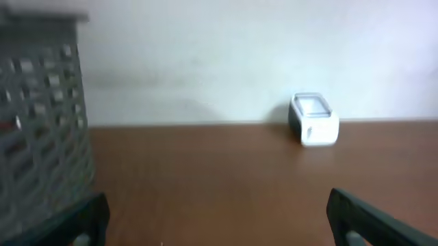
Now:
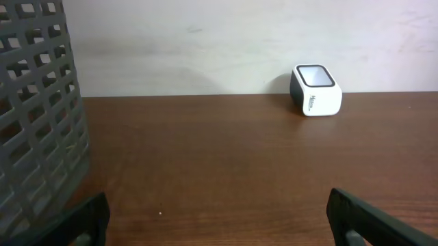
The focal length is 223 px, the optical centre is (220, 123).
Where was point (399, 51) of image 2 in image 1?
[391, 82]
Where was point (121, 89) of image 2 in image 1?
[125, 119]
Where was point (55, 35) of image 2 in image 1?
[70, 76]
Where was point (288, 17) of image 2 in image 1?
[284, 52]
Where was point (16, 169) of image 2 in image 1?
[26, 204]
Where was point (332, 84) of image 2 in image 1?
[330, 113]
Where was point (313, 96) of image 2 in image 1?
[311, 127]
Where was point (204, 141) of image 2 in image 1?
[205, 171]
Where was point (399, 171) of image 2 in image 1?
[397, 202]
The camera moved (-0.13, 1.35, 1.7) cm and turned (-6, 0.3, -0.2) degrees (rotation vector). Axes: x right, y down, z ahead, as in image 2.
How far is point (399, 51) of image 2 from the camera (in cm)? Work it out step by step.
Same point in image 1: (391, 82)
Lens distortion: small
With the camera's turn undone = (391, 82) rotated by (6, -0.3, 0.2) degrees = (394, 58)
Shift in y = 58 - 51 = 7 px, too small to triangulate
Depth by eye ≈ 58.1 cm
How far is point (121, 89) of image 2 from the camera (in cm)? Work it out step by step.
Same point in image 1: (125, 119)
Lens distortion: small
With the camera's turn undone = (125, 119) rotated by (6, -0.3, 0.2) degrees = (123, 95)
Shift in y = 95 - 89 = 6 px, too small to triangulate
Depth by eye ≈ 62.0 cm
